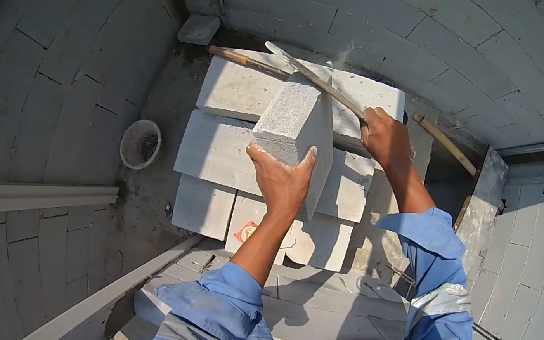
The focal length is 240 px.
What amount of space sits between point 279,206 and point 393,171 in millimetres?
217

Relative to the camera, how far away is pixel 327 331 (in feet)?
1.449

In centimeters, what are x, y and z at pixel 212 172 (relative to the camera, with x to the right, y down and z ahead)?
(-17.8, 0.6, 69.8)

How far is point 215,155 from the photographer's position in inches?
27.51

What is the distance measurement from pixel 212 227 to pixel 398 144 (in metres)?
0.607

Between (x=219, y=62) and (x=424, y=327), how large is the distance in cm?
75.3

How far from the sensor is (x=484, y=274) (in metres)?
1.018

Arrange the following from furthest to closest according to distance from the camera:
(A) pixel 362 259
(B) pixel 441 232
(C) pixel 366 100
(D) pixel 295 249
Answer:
(A) pixel 362 259 > (D) pixel 295 249 > (C) pixel 366 100 > (B) pixel 441 232

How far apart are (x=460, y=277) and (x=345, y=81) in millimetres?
578

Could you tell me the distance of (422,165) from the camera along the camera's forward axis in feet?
3.904

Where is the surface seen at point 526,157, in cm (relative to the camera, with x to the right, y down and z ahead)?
(175.1, -15.3, 93.1)

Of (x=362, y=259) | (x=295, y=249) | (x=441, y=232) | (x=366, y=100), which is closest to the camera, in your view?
(x=441, y=232)

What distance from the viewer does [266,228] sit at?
359 millimetres

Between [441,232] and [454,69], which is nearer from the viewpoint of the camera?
[441,232]

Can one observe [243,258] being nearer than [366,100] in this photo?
Yes

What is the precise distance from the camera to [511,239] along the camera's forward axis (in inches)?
34.74

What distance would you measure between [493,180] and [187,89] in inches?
78.13

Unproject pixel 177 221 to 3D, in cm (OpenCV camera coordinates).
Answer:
(-32.9, 16.6, 75.8)

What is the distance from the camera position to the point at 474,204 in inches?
40.40

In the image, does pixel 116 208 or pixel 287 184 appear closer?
pixel 287 184

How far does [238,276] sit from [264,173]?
16.7cm

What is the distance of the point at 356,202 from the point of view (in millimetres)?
681

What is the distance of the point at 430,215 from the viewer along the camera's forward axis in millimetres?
315
